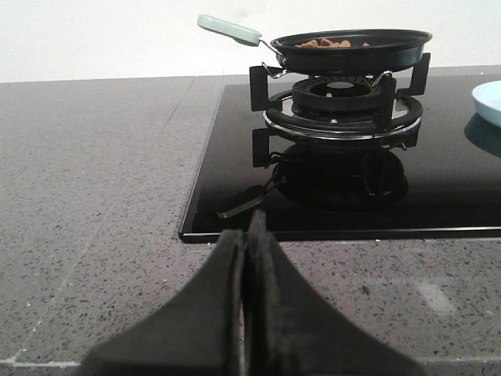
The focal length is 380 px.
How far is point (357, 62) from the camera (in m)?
0.35
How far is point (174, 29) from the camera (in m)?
0.68
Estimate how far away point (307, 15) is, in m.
0.67
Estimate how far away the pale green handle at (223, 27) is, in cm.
37.4
